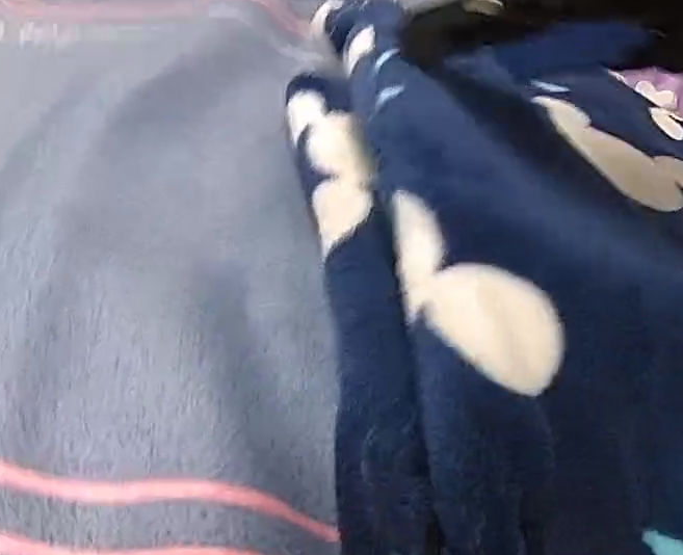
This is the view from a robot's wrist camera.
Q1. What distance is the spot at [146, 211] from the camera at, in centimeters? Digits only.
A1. 18

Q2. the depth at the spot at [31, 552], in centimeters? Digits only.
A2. 10

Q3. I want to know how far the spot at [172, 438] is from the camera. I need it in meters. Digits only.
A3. 0.12

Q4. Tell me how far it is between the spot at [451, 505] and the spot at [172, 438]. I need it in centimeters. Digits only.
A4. 6

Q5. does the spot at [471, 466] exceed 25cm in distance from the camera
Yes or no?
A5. No

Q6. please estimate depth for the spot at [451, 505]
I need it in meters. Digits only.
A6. 0.10

